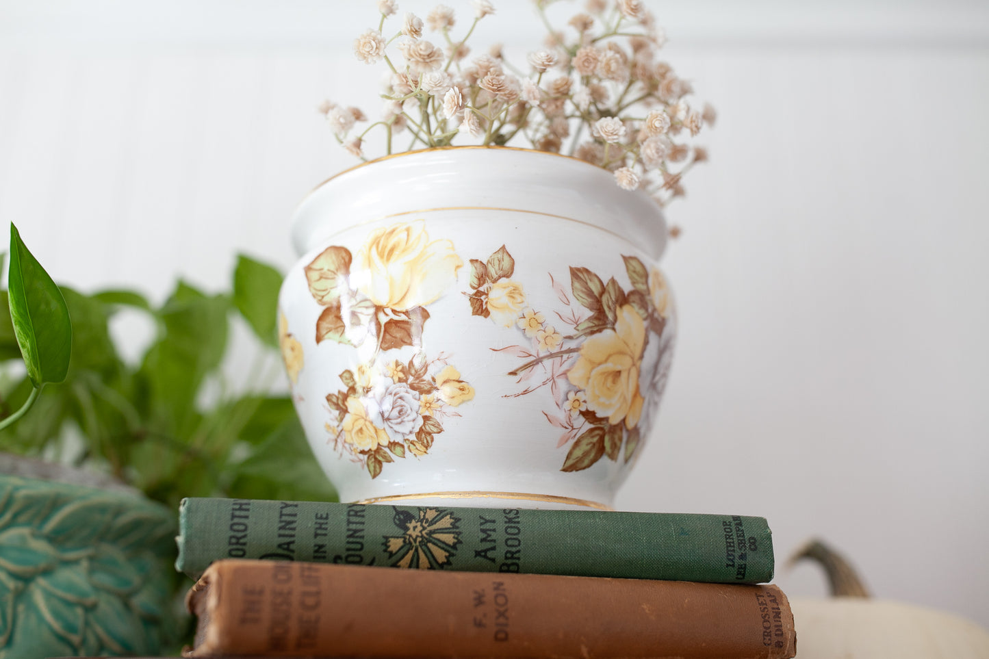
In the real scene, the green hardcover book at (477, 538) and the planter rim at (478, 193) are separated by 12 cm, point to point.
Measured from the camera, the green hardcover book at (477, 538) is 31 cm away.
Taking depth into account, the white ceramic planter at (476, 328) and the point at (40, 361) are 15 cm apart.
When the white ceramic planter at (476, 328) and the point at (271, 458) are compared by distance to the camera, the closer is the white ceramic planter at (476, 328).
